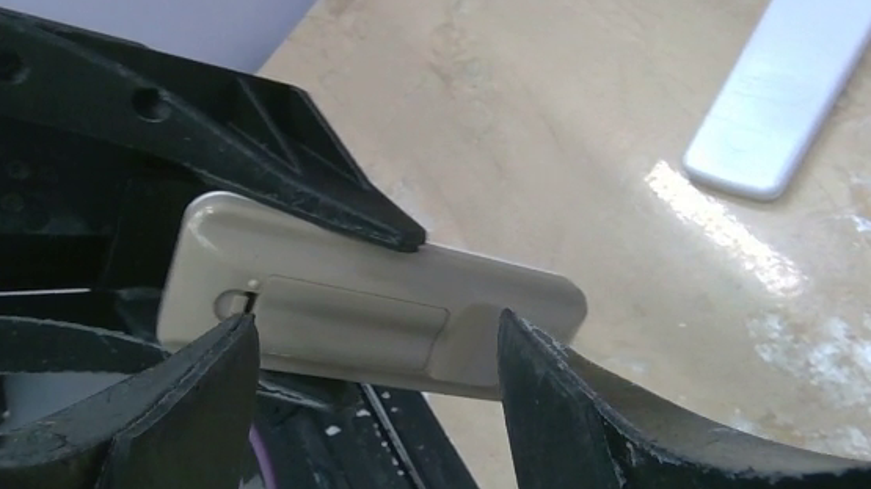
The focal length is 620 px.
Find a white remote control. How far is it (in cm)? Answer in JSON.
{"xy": [793, 69], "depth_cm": 32.7}
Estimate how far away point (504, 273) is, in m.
0.184
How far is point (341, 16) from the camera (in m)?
0.602
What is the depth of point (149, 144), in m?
0.159
